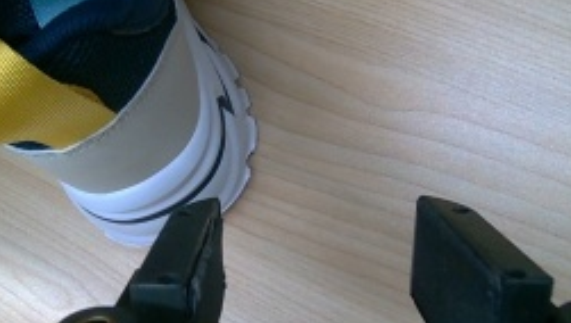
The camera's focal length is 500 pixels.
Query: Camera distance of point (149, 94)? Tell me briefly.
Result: The camera sees point (149, 94) at a depth of 14.3cm.
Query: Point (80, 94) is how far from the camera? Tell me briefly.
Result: Judging by eye, point (80, 94) is 11.8cm from the camera.
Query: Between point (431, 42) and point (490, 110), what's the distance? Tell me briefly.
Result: The distance separating point (431, 42) and point (490, 110) is roughly 3.7cm.
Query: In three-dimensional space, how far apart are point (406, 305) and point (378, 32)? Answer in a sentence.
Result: The vector from point (406, 305) to point (378, 32) has a length of 11.0cm.
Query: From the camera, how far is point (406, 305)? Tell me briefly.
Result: From the viewpoint of this photo, point (406, 305) is 18.0cm away.
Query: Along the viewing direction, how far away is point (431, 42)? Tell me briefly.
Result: The image puts point (431, 42) at a depth of 20.5cm.
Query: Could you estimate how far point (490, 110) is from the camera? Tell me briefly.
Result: The camera's distance to point (490, 110) comes out to 19.4cm.
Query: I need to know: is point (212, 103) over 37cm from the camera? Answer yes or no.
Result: No
